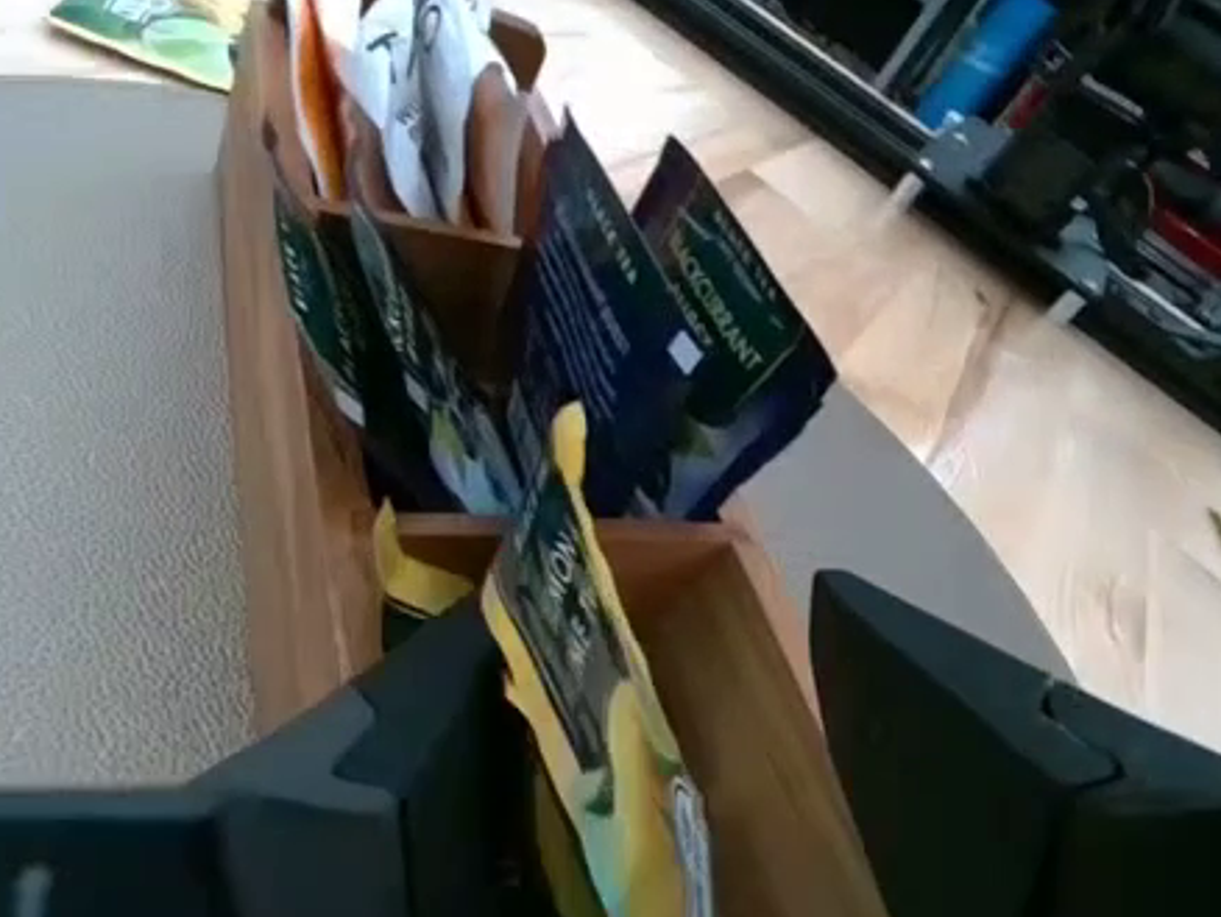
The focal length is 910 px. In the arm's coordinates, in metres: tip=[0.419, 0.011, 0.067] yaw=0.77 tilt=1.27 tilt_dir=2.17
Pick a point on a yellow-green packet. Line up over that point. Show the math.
Yellow-green packet: pixel (592, 659)
Where the gripper would land: (453, 862)
Error right in the picture ≈ -0.015 m (measured parallel to the ground, though from here the point appears right of the landing spot)
Error up in the picture ≈ -0.016 m (measured parallel to the ground, though from here the point appears above the landing spot)
Picture right, in the arm's axes = (cos(yaw), sin(yaw)) = (cos(0.77), sin(0.77)) = (0.718, 0.696)
Picture up, in the arm's axes = (-sin(yaw), cos(yaw)) = (-0.696, 0.718)
Move = error right * picture right + error up * picture up = -0.015 * (0.718, 0.696) + (-0.016) * (-0.696, 0.718) = (0.000, -0.022) m
New position = tip + move = (0.419, 0.011) + (0.000, -0.022) = (0.419, -0.011) m
Distance to move = sqrt(0.000^2 + (-0.022)^2) = 0.022 m
Already lined up (within 0.02 m)? 0.022 >= 0.02, so no
